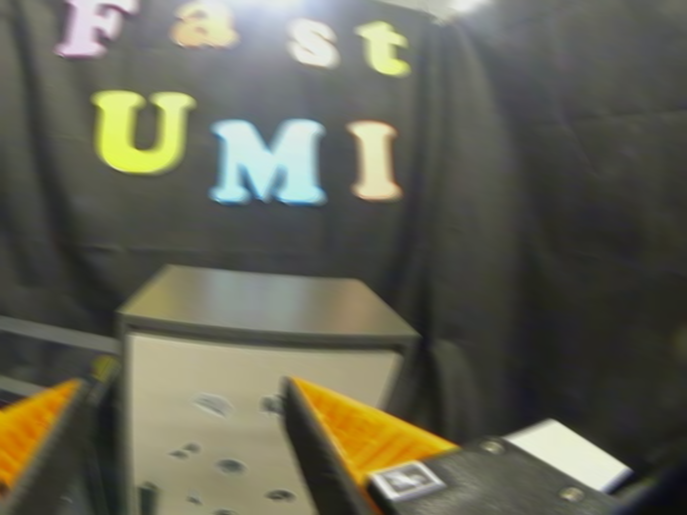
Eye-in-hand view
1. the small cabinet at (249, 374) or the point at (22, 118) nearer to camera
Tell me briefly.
Should be the small cabinet at (249, 374).
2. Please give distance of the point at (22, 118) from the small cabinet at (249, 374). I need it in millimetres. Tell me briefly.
roughly 1164 millimetres
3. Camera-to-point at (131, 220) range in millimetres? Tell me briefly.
Close to 1121 millimetres.
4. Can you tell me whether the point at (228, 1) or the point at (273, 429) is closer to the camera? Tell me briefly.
The point at (273, 429) is nearer the lens.
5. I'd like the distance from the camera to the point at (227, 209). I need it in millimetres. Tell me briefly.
The depth is 1228 millimetres.
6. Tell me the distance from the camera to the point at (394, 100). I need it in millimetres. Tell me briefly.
I'd say 1383 millimetres.
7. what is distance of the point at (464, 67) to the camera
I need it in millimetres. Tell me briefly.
About 1304 millimetres from the camera.
